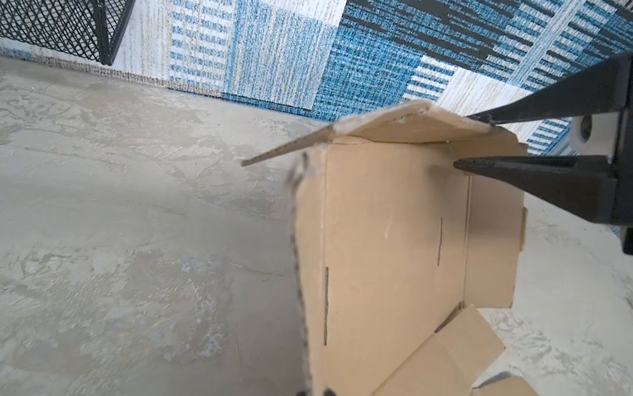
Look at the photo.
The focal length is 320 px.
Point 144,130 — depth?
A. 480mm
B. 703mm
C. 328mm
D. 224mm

C

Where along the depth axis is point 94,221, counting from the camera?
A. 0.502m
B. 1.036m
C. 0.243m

C

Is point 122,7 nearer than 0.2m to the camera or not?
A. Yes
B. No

B

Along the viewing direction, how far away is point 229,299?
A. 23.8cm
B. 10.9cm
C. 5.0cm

A

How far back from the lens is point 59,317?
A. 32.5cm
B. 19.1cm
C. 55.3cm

B

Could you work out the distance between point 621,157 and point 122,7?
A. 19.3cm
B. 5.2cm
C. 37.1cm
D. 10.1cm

C

